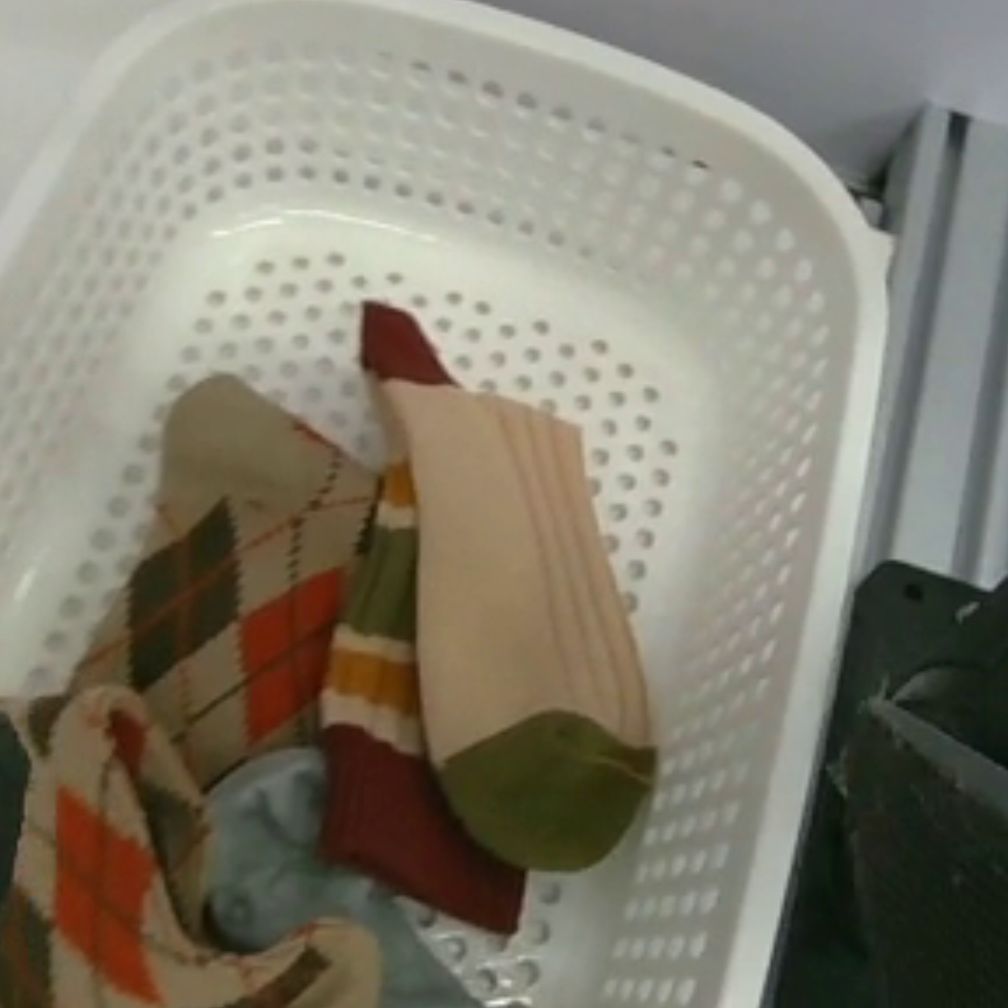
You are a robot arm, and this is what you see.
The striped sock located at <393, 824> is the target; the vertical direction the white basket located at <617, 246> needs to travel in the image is down.
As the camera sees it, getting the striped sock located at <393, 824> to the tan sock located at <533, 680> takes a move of 1.5in right, 1.4in up and 0.9in forward.
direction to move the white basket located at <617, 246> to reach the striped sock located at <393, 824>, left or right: left
